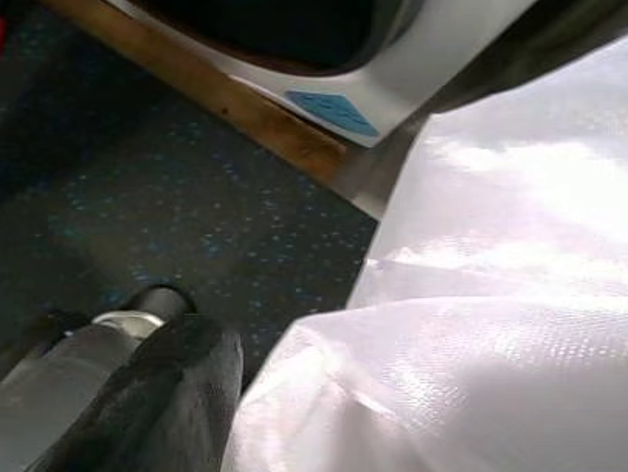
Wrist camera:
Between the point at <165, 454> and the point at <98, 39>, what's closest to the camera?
The point at <165, 454>, by the look of it.
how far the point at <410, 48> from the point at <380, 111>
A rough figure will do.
Looks like 15 cm.
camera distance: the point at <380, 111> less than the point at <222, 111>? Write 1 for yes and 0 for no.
1
